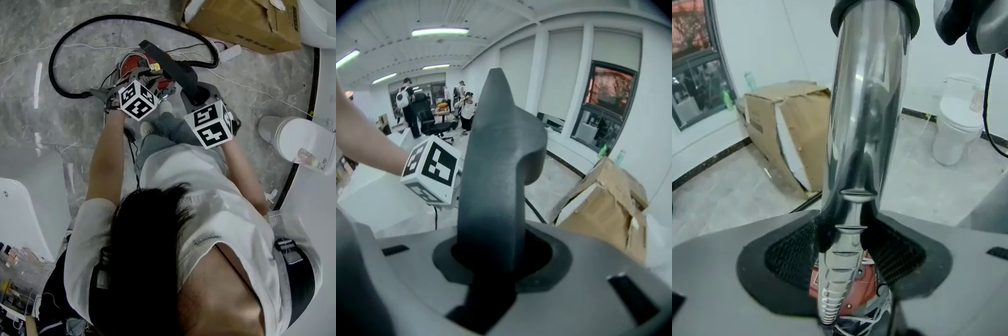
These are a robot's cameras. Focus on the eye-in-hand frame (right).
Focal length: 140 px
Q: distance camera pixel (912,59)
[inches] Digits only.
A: 47.7
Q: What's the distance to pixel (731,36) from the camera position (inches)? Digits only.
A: 32.0
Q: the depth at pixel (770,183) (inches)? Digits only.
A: 43.1
